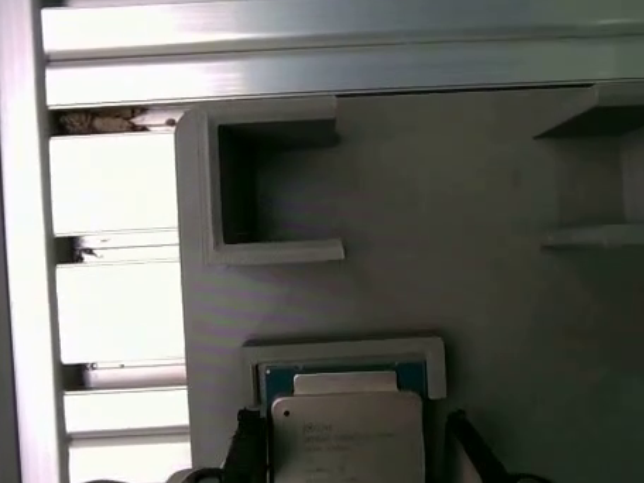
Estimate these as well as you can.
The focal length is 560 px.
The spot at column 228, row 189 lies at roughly 0.14 m from the camera.
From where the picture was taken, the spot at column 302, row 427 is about 0.15 m away.
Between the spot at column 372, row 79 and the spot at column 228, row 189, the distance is 0.06 m.
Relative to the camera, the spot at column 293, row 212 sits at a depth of 0.17 m.
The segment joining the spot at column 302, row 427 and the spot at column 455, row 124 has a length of 0.10 m.
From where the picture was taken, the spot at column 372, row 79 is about 0.17 m away.
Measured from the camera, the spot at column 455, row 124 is 0.17 m away.
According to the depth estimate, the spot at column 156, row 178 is 0.17 m from the camera.
